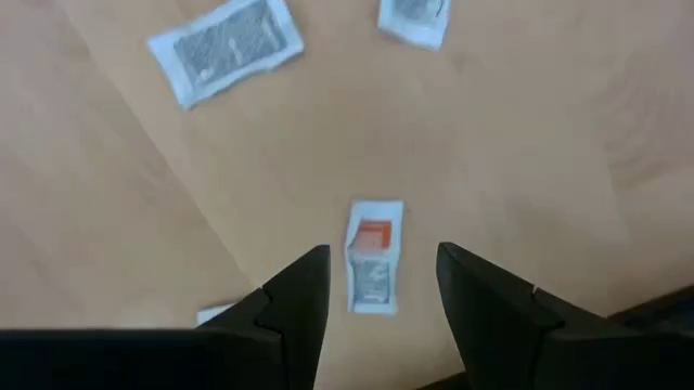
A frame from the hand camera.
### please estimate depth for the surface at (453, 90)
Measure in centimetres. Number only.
16

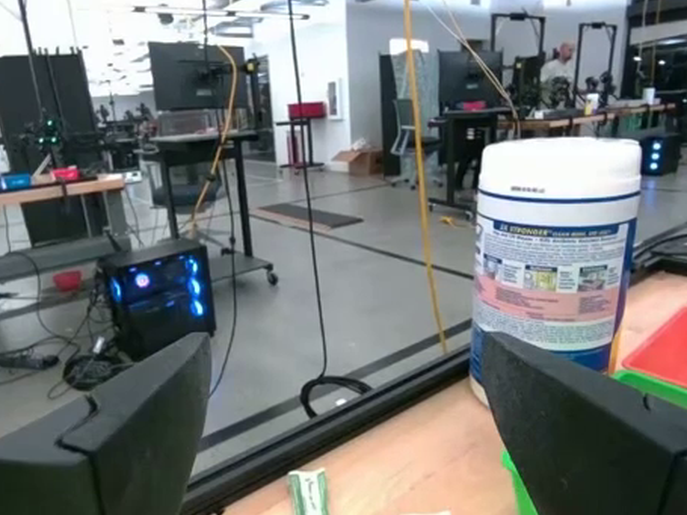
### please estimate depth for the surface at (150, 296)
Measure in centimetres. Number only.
186

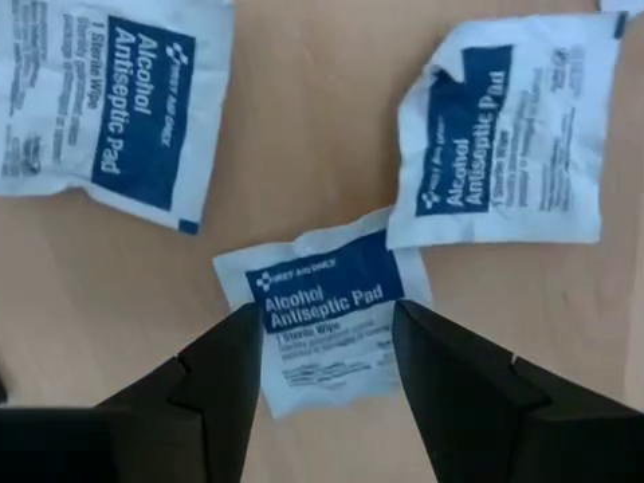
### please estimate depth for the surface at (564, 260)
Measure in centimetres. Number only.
11

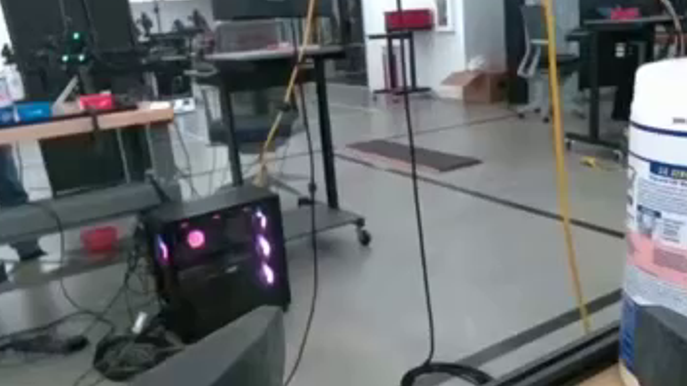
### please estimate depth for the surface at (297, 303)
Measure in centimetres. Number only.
218

